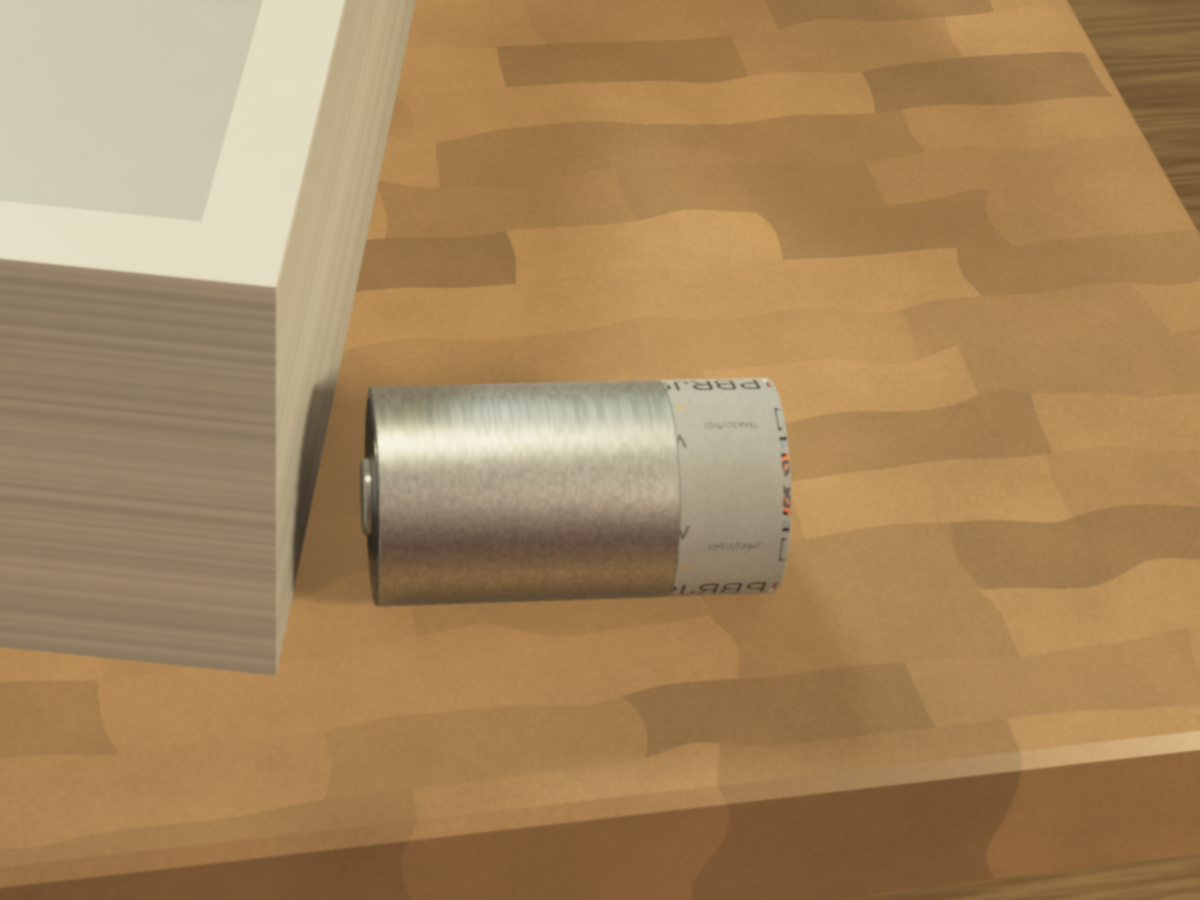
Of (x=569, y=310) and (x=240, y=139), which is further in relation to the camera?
(x=569, y=310)

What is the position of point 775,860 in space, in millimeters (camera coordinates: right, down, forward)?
(26, 61, 420)

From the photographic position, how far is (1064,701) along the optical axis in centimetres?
42.5

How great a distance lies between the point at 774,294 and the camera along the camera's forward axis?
0.490 meters

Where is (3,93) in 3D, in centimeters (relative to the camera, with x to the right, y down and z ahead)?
(-10.8, -6.4, 51.0)

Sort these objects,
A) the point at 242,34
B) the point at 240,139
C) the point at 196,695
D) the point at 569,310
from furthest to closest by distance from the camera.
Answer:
the point at 242,34 > the point at 569,310 > the point at 196,695 > the point at 240,139

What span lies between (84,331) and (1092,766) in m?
0.162

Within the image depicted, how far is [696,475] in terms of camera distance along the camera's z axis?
0.412 m

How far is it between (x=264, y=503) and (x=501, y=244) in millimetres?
114

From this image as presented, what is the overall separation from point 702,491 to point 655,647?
0.094 ft

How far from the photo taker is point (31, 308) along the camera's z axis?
1.217 ft

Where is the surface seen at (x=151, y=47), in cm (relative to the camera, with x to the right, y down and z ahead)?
(-8.3, -7.5, 52.3)

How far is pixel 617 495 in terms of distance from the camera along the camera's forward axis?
0.411 metres

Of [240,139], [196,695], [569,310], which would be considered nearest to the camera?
[240,139]

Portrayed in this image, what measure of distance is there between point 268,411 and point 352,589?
2.25 inches

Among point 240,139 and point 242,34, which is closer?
point 240,139

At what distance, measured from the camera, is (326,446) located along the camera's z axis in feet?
1.487

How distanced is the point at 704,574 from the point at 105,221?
105 millimetres

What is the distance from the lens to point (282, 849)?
0.395 meters

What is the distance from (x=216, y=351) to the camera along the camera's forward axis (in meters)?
0.374

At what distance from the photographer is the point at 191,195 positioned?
19.39 inches

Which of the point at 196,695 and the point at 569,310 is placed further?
the point at 569,310

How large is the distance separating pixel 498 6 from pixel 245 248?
7.41 inches
